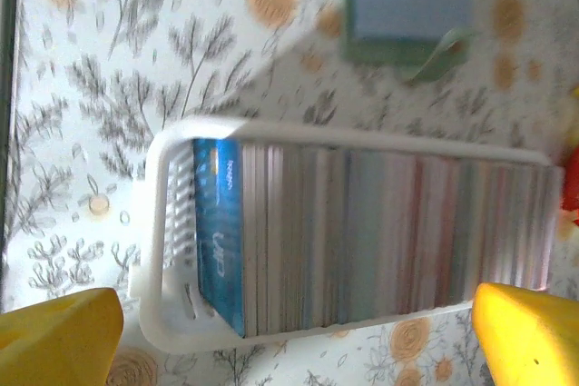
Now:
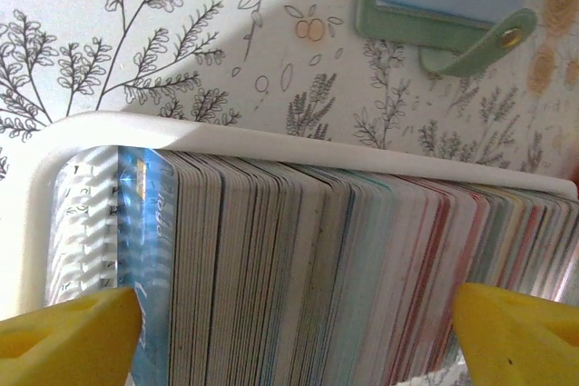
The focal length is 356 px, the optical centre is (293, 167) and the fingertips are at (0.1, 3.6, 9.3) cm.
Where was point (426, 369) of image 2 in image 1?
[434, 303]
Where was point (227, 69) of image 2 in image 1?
[258, 94]
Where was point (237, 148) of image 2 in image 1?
[271, 134]
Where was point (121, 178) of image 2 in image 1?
[196, 170]
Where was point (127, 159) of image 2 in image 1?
[201, 155]
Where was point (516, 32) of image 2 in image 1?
[459, 43]
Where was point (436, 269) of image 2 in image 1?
[424, 214]
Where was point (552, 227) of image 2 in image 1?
[522, 184]
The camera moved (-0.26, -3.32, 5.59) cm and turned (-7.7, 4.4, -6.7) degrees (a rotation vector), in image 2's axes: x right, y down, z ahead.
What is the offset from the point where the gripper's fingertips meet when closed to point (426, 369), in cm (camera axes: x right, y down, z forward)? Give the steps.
Match in image 1: (434, 303)
Lens distortion: small
Corrected for the turn = (434, 303) rotated by (7.7, -4.4, 6.7) degrees = (385, 261)
Parallax in y = 261 - 369 = -108 px
Pixels from centre = 261 - 167 = 94 px
Depth = (focal length * move down - pixels from centre * move ahead) / parallax = (356 * (-3.32) - 94 * 5.59) / (-108) = (-1181.92 - 525.46) / (-108) = -1707.38 / (-108) = 15.8 cm
Right of the camera: about 6.0 cm
Down from the camera: about 9.1 cm
Offset = (right, down, depth) - fingertips = (6.0, 9.1, 15.8) - (0.1, 3.6, 9.3) = (5.9, 5.5, 6.5) cm
Would closing now pinch that exact spot? no
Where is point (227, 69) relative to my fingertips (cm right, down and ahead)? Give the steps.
Match in image 1: (258, 94)
Lens distortion: small
Corrected for the turn = (258, 94) rotated by (7.7, -4.4, 6.7) degrees = (240, 36)
Parallax in y = 36 - 69 = -33 px
Pixels from centre = 36 - 167 = -131 px
Depth = (focal length * move down - pixels from centre * move ahead) / parallax = (356 * (-3.32) - (-131) * 5.59) / (-33) = (-1181.92 - (-732.29)) / (-33) = -449.63 / (-33) = 13.6 cm
Right of the camera = (x - centre x) * depth / focal length = (227 - 293) * 13.6 / 356 = -2.5 cm
Down from the camera = (y - centre y) * depth / focal length = (69 - 167) * 13.6 / 356 = -3.7 cm
Offset = (right, down, depth) - fingertips = (-2.5, -3.7, 13.6) - (0.1, 3.6, 9.3) = (-2.6, -7.3, 4.3) cm
Would closing now pinch that exact spot? no
